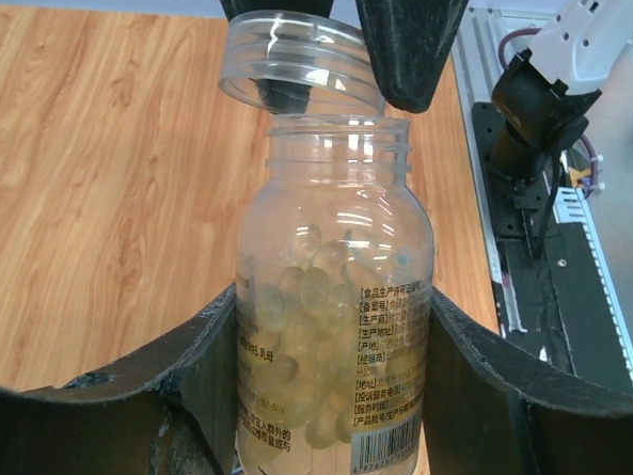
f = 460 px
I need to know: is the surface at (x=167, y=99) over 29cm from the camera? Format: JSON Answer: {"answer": true}
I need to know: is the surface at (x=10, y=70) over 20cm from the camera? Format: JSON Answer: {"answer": true}
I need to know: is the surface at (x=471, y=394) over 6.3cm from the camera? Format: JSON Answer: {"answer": true}
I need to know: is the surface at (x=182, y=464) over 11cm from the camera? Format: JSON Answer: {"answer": false}
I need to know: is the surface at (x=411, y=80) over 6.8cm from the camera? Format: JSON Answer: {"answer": true}
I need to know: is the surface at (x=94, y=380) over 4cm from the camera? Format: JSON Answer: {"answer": true}
